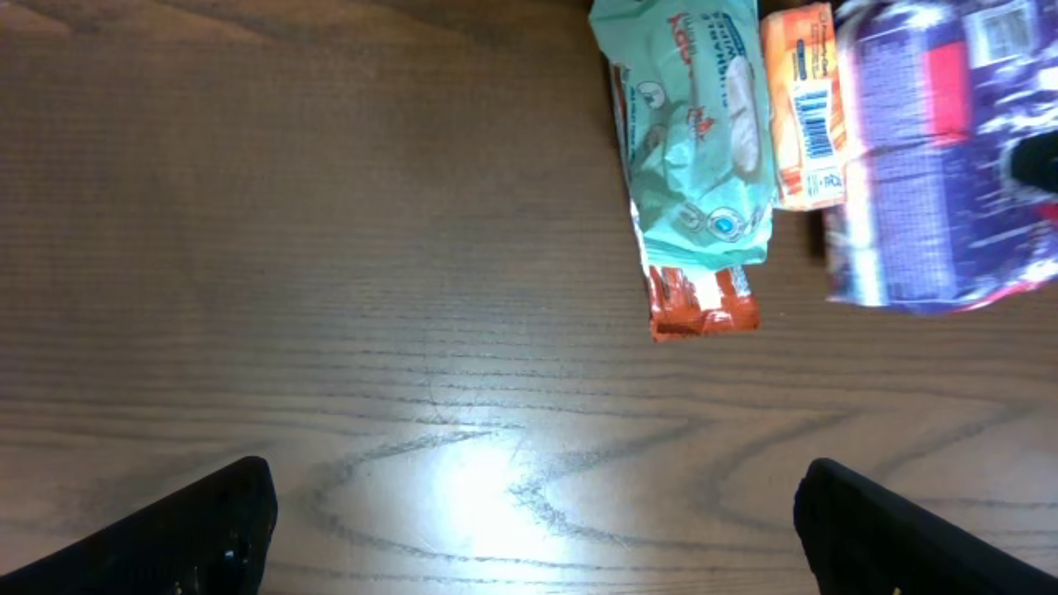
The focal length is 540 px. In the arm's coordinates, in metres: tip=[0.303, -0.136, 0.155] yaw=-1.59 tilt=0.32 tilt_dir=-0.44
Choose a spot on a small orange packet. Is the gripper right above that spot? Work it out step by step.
Small orange packet: pixel (799, 42)
Spot straight below the gripper: (484, 311)
Error right in the image: about 0.112 m
Error up in the image: about 0.110 m
Image right, in the arm's axes = (cos(yaw), sin(yaw)) = (cos(-1.59), sin(-1.59)) = (-0.019, -1.000)
Image up, in the arm's axes = (-sin(yaw), cos(yaw)) = (1.000, -0.019)
Move = error right * image right + error up * image up = 0.112 * (-0.019, -1.000) + 0.110 * (1.000, -0.019) = (0.108, -0.114) m
Goal = tip + move = (0.303, -0.136) + (0.108, -0.114) = (0.411, -0.250) m
Length of the move = sqrt(0.108^2 + (-0.114)^2) = 0.157 m
Lined up (within 0.02 m)? 0.157 >= 0.02, so no
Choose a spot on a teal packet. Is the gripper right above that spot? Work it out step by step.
Teal packet: pixel (681, 43)
Spot straight below the gripper: (484, 311)
Error right in the image: about 0.063 m
Error up in the image: about 0.104 m
Image right, in the arm's axes = (cos(yaw), sin(yaw)) = (cos(-1.59), sin(-1.59)) = (-0.019, -1.000)
Image up, in the arm's axes = (-sin(yaw), cos(yaw)) = (1.000, -0.019)
Move = error right * image right + error up * image up = 0.063 * (-0.019, -1.000) + 0.104 * (1.000, -0.019) = (0.103, -0.065) m
Goal = tip + move = (0.303, -0.136) + (0.103, -0.065) = (0.406, -0.201) m
Length of the move = sqrt(0.103^2 + (-0.065)^2) = 0.122 m
Lined up (within 0.02 m)? 0.122 >= 0.02, so no
